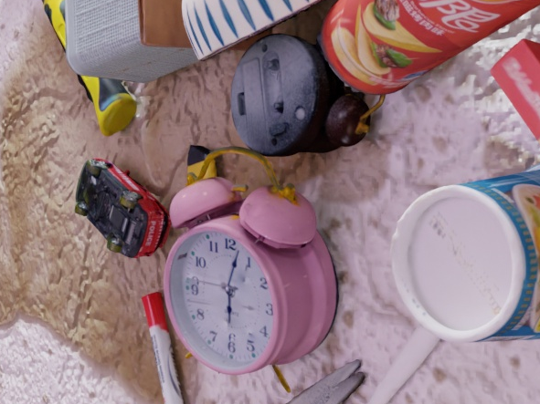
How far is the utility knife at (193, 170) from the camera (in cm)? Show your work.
Edges: (193, 145), (192, 356)
Physical size parallel to the image plane ~ 16.4 cm
Size in pixels = sqrt((193 - 192)**2 + (356 - 145)**2) = 211 px
Focal length ~ 840 px
Distance = focal length * physical size / size in pixels = 840 * 16.4 / 211 = 65.3 cm
